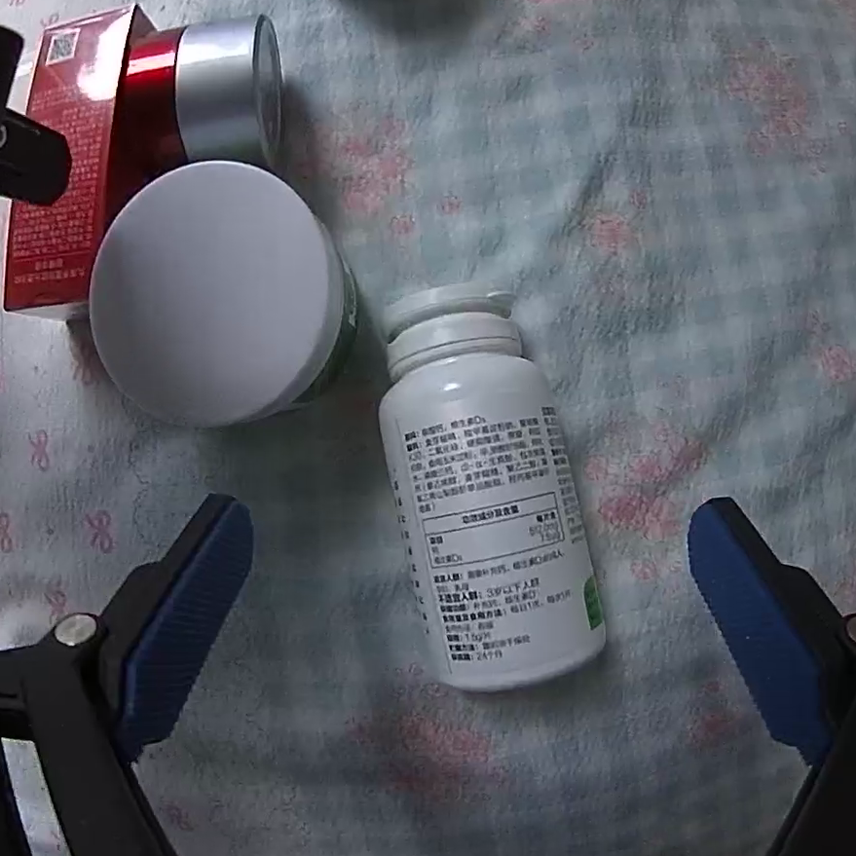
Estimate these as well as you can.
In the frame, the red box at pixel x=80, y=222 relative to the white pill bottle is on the left.
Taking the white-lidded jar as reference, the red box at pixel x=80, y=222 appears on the left side in the photo.
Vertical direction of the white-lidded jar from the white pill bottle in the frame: up
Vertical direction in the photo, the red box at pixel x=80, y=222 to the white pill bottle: down.
